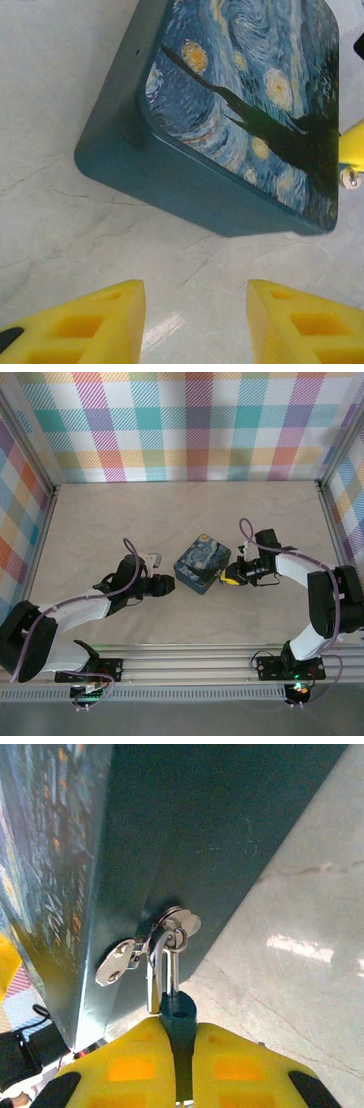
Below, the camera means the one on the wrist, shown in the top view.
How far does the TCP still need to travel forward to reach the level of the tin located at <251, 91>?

Roughly 2.8 in ahead of the tips.

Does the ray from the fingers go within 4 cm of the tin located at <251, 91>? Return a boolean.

False

